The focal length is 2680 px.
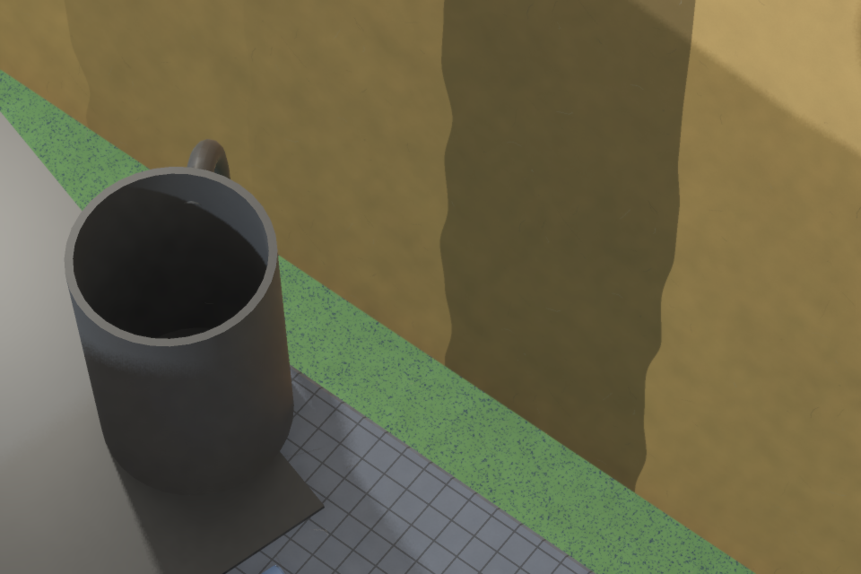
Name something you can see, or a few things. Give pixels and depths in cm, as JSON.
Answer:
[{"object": "mug", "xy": [178, 285], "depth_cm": 101.0}]

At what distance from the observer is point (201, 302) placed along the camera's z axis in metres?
1.021

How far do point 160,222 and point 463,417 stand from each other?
84.5 centimetres

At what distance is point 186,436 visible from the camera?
3.163 ft

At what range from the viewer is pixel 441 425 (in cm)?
179.8

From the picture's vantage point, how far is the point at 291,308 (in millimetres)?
1848

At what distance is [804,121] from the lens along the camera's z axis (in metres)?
1.336

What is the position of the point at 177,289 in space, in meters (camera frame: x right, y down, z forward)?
(-0.096, 0.001, 1.012)

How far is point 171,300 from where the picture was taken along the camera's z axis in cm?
101.8

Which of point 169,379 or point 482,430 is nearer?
point 169,379

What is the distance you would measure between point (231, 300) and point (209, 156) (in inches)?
2.68

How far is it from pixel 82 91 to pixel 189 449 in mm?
951

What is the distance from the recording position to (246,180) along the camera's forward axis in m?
1.818

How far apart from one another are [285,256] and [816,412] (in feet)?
1.539

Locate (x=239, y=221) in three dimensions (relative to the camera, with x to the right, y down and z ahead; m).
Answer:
(-0.068, -0.024, 0.959)

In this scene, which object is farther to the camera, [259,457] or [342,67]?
[342,67]

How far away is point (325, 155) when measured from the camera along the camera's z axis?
1712 millimetres

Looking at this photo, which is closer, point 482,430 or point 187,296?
point 187,296
